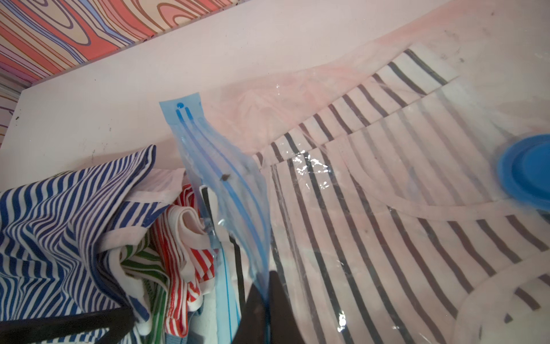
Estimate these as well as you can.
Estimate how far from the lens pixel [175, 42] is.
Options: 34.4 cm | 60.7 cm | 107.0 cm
34.4 cm
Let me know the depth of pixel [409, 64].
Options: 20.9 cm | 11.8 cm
20.9 cm
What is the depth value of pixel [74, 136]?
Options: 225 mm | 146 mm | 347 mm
347 mm
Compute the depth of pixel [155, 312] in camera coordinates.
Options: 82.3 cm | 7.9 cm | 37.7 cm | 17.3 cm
17.3 cm
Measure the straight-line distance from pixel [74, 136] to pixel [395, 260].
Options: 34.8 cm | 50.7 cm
50.7 cm
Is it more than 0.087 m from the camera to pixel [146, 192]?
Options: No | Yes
Yes
